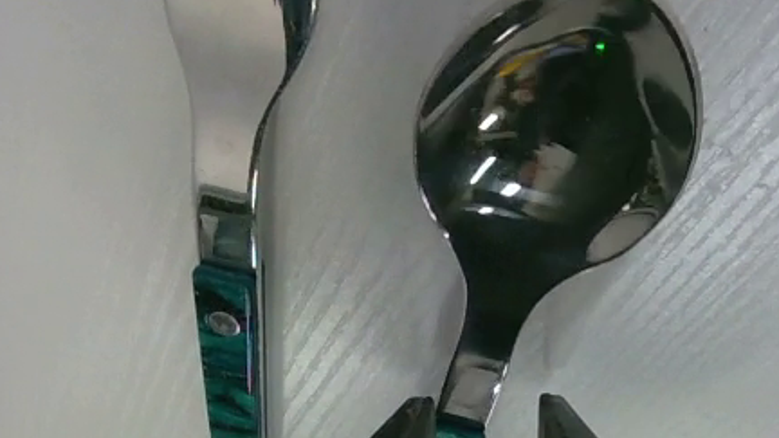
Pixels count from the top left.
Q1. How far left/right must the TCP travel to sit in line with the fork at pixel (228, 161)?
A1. 4.5 centimetres left

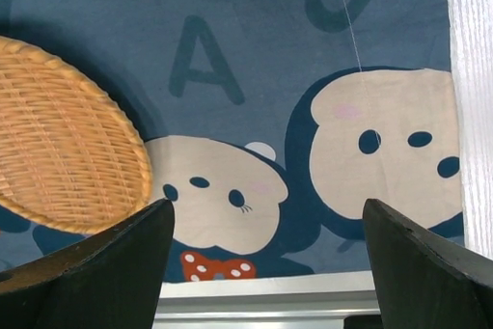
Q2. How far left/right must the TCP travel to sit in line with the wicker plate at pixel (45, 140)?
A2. 17.6 centimetres left

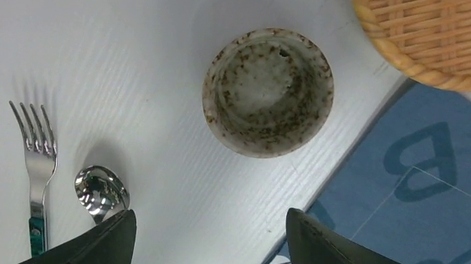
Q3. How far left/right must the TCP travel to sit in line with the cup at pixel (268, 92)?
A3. 3.7 centimetres right

